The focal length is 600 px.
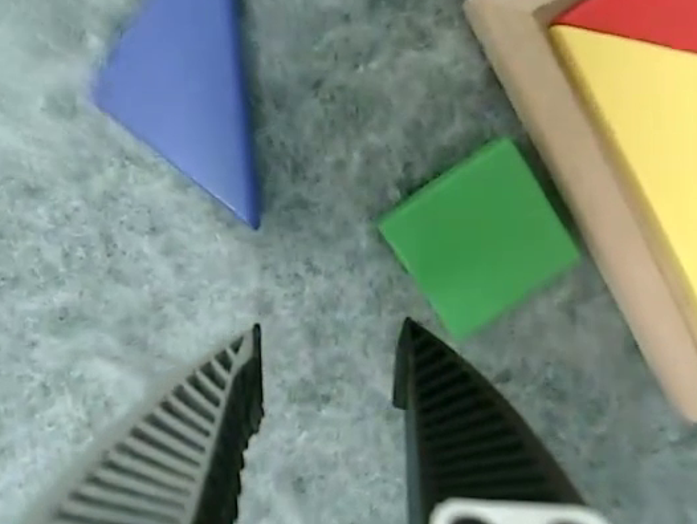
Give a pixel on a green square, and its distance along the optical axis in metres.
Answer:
(479, 236), 0.141 metres

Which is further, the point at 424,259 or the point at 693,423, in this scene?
the point at 693,423

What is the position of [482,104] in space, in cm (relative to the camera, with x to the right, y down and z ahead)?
(3.2, -3.7, 14.3)

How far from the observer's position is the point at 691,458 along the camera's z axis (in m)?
0.173

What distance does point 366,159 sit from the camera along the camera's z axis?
0.475 ft

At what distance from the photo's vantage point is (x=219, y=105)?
0.131m

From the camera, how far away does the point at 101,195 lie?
144 millimetres

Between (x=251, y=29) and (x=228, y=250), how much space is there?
52 millimetres

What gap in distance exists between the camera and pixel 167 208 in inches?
5.75

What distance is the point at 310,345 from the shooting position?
15.7 centimetres

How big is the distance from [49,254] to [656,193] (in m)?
0.146

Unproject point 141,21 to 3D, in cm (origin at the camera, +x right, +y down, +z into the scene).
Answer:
(-4.4, -5.1, 12.6)

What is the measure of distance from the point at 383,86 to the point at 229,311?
6.7cm

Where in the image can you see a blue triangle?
(188,76)

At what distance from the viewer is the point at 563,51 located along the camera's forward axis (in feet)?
0.431

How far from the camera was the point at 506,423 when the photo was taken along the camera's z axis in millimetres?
98

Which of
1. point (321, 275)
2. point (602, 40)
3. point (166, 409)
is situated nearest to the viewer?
point (166, 409)

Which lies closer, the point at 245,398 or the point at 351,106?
the point at 245,398

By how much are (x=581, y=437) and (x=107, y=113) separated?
0.148m
